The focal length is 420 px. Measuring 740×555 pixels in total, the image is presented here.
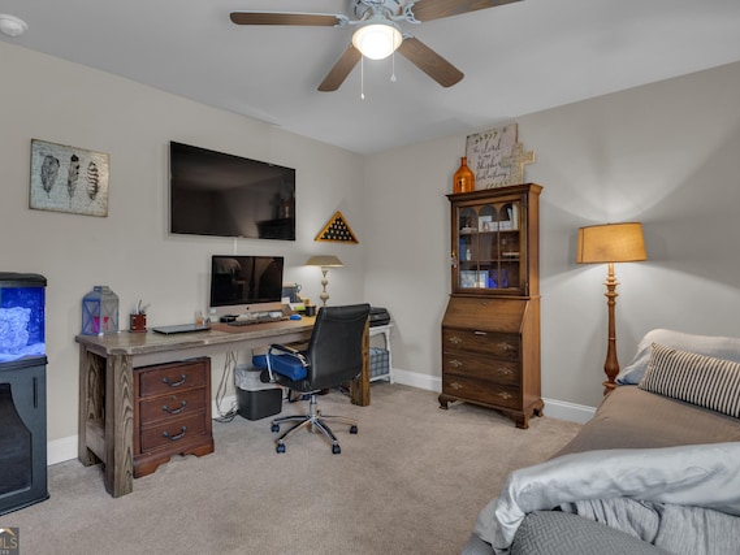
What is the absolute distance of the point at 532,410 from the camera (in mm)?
3392

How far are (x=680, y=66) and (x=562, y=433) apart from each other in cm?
260

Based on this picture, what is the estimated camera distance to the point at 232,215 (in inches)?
134

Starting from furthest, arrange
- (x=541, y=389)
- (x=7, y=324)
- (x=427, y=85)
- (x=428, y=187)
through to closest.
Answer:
(x=428, y=187) → (x=541, y=389) → (x=427, y=85) → (x=7, y=324)

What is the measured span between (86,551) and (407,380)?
311 cm

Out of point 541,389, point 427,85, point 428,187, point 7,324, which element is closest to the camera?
point 7,324

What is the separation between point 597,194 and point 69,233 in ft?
12.2

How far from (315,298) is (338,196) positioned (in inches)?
43.7

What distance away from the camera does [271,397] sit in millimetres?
3387

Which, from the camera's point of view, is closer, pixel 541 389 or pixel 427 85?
pixel 427 85

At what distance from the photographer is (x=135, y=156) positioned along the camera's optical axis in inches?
114

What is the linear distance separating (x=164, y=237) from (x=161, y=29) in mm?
1394

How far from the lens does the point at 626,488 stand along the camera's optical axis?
34.6 inches

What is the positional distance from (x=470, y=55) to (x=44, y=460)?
3.28 metres

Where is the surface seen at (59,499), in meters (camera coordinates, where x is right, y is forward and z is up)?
(-1.63, 2.14, -1.16)

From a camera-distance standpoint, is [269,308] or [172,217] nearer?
[172,217]

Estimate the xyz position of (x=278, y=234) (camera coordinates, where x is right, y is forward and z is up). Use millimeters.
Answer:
(-829, 3794, 388)

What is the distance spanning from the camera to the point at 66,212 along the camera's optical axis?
2.58 meters

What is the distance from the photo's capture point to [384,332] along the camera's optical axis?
14.6 ft

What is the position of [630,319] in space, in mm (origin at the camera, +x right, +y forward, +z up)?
(1893, 3170, -304)

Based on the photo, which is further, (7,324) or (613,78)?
(613,78)

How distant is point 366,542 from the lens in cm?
186

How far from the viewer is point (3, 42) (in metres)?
2.34
